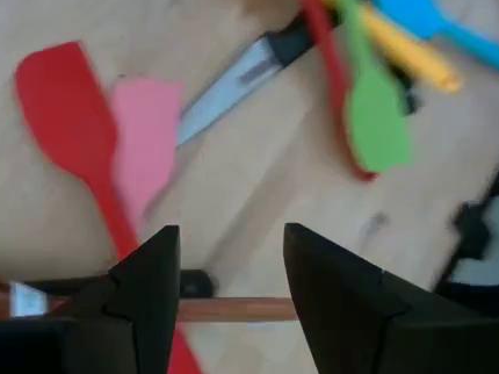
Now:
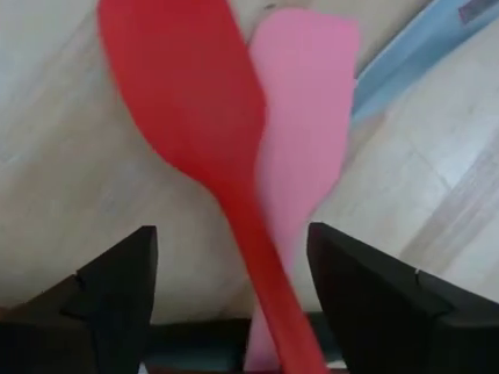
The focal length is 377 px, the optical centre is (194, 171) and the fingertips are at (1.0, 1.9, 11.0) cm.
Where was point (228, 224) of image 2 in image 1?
[96, 202]
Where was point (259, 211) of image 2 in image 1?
[117, 194]
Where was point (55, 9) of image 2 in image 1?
out of view
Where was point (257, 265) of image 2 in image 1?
[115, 227]
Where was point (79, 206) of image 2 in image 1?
[2, 194]
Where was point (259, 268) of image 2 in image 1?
[116, 229]
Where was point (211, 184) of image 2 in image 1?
[85, 177]
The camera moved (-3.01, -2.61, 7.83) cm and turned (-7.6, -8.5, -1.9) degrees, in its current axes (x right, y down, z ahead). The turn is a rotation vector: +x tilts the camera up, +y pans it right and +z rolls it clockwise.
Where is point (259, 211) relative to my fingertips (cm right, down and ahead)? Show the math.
Same point in image 1: (117, 194)
Lens distortion: small
Corrected for the turn = (117, 194) rotated by (7.6, 8.5, 1.9) degrees = (174, 142)
Shift in x = 174 - 259 = -85 px
Pixels from centre = 174 - 194 = -20 px
Depth = (focal length × move right - pixels from centre × move ahead) / shift = (377 × (-3.01) - (-20) × 7.83) / (-85) = (-1134.77 - (-156.6)) / (-85) = -978.17 / (-85) = 11.5 cm
Right of the camera = (x - centre x) × depth / focal length = (259 - 194) × 11.5 / 377 = 2.0 cm
Down from the camera = (y - centre y) × depth / focal length = (211 - 171) × 11.5 / 377 = 1.2 cm
Offset = (right, down, depth) - fingertips = (2.0, 1.2, 11.5) - (1.0, 1.9, 11.0) = (1.0, -0.7, 0.5) cm
Is that point where the fingertips would close? maybe
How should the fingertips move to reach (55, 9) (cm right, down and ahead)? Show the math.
Same point in image 1: out of view, so can't triangulate
Depth ≈ 10.2 cm
Right of the camera = (x - centre x) × depth / focal length = (55 - 194) × 10.2 / 377 = -3.8 cm
Down from the camera = (y - centre y) × depth / focal length = (9 - 171) × 10.2 / 377 = -4.4 cm
Offset = (right, down, depth) - fingertips = (-3.8, -4.4, 10.2) - (1.0, 1.9, 11.0) = (-4.8, -6.3, -0.8) cm
Is that point where the fingertips would close? no
